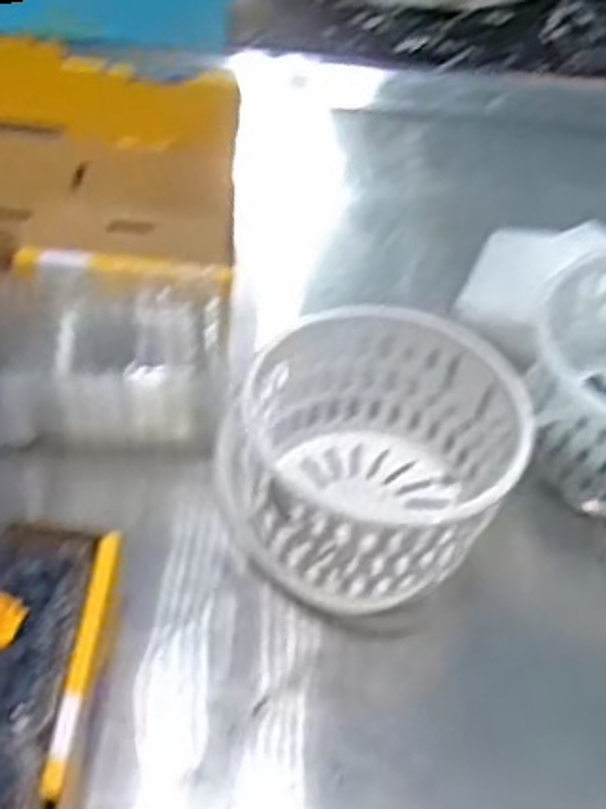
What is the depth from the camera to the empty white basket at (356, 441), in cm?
73.6
